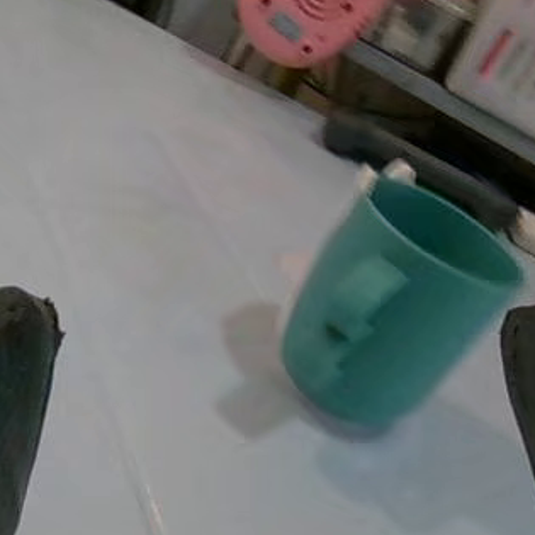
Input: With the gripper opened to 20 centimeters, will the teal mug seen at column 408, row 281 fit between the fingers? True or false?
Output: True.
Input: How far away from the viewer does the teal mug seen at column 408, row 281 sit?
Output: 26.6 centimeters.
